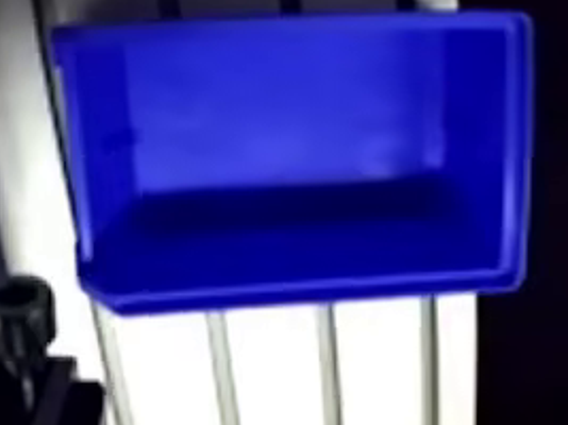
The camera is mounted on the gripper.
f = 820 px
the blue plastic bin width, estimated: 0.099 meters
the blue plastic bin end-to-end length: 0.173 meters
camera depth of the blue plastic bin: 0.341 meters
